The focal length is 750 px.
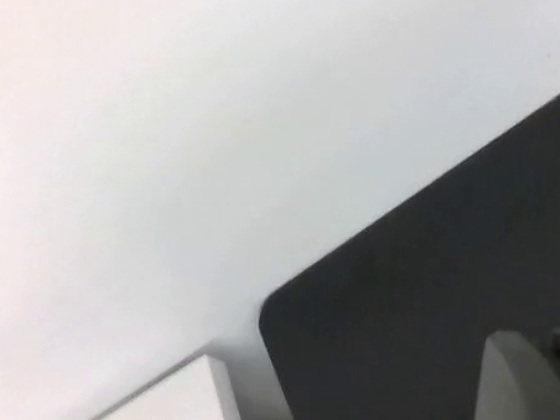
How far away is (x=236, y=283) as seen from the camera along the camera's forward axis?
0.741 metres

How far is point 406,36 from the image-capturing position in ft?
1.901

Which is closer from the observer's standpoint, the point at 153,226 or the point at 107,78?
the point at 107,78

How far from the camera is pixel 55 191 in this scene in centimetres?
56.9

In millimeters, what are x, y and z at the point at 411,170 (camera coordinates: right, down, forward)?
(123, -37, 705)

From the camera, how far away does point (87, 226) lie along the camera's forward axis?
1.998 ft

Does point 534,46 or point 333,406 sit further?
point 333,406

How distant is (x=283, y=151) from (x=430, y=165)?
0.159 metres

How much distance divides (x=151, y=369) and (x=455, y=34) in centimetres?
45.9

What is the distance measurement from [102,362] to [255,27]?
404 millimetres

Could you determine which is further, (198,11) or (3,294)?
(3,294)

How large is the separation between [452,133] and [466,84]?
0.183 ft

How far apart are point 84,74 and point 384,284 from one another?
1.165 ft

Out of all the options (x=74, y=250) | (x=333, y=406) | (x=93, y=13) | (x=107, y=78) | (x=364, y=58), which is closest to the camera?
(x=93, y=13)

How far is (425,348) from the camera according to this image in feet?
2.200

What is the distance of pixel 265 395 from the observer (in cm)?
92.4

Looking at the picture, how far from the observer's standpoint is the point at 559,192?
0.662m

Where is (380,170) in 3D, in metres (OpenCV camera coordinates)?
(0.092, -0.036, 0.690)

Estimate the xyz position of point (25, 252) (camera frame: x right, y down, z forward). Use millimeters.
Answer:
(-207, 34, 607)

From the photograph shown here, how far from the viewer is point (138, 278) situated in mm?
682

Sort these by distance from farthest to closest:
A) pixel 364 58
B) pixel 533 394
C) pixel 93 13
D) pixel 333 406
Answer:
pixel 333 406, pixel 364 58, pixel 93 13, pixel 533 394

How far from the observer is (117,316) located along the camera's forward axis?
0.715m

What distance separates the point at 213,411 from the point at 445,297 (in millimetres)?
259
